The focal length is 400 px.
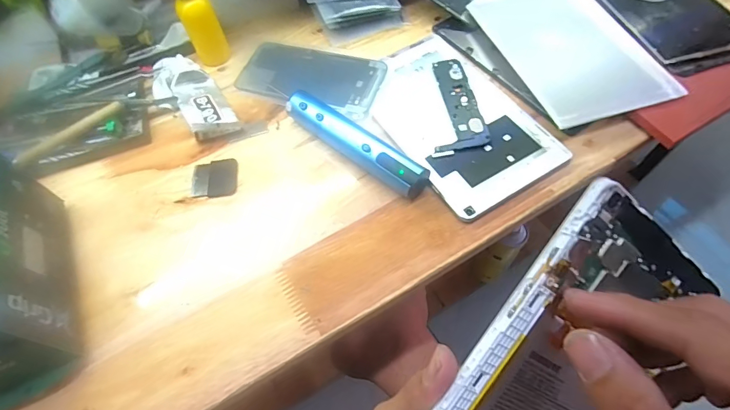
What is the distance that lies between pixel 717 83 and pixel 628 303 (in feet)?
1.167

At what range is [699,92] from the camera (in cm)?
37.3

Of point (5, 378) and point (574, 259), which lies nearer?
point (574, 259)

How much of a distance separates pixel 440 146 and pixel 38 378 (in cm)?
35.4

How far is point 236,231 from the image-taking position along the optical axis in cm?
34.6

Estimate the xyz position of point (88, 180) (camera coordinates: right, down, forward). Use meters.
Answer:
(-0.261, -0.023, 0.381)

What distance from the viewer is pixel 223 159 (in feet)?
1.256

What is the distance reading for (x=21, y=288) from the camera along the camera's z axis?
0.849 feet

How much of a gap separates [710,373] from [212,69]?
464 mm

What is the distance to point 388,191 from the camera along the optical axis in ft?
1.164

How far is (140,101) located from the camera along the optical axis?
1.337ft

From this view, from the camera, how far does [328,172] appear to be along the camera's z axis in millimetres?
370

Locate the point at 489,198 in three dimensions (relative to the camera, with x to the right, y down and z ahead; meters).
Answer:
(0.106, -0.006, 0.342)

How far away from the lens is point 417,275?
1.038ft

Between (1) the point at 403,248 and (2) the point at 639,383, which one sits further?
(1) the point at 403,248

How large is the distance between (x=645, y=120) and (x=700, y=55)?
106 mm

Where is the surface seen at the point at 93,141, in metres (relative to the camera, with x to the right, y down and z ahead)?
(-0.262, -0.061, 0.389)

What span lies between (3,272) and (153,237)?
106 millimetres

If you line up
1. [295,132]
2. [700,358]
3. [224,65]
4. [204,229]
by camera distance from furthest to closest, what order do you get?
1. [224,65]
2. [295,132]
3. [204,229]
4. [700,358]

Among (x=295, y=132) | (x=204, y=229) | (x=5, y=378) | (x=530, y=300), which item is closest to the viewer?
(x=530, y=300)

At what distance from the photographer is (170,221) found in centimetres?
35.3

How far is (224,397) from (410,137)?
0.263m

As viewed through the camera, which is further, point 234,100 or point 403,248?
point 234,100
